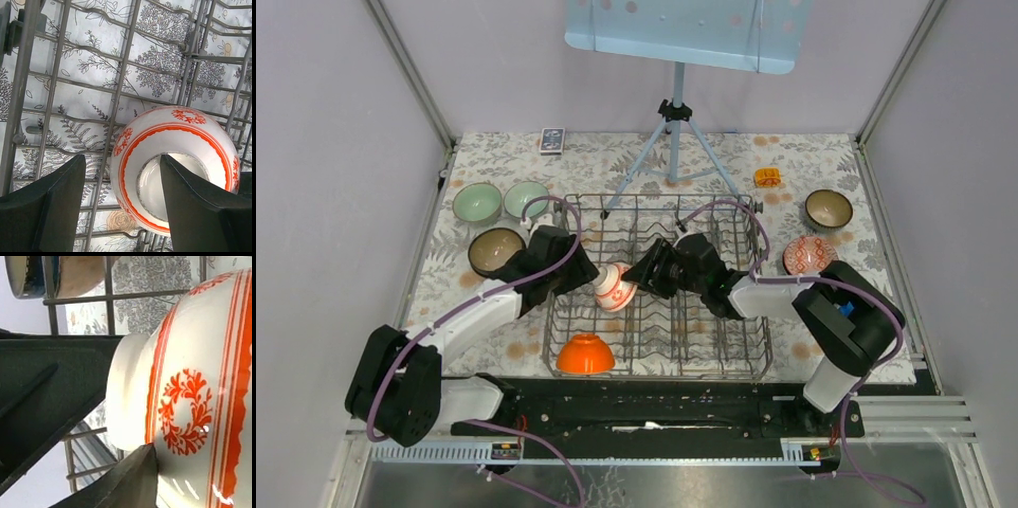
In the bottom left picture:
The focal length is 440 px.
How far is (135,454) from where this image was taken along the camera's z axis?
13.3cm

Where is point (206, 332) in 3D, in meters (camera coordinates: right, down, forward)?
(0.026, -0.016, 0.137)

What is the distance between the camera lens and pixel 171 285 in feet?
1.064

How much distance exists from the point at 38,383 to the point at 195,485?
84 millimetres

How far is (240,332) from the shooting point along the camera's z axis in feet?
0.425

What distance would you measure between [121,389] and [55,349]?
0.041m

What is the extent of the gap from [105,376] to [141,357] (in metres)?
0.032

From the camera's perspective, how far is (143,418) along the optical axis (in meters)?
0.153

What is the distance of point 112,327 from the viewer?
0.296m

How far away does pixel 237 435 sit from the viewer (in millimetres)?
125

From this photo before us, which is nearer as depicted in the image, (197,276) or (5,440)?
(5,440)

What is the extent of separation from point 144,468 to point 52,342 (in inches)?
3.44

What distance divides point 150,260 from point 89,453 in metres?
0.373

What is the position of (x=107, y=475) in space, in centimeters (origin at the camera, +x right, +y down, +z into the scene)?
(-0.4, 2.4, 11.5)

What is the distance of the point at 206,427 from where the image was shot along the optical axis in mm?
130

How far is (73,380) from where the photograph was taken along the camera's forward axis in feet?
0.633

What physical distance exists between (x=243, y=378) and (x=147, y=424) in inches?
1.54

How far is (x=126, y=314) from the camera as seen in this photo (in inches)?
16.48

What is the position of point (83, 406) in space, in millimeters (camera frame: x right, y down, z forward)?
(-17, 10, 193)
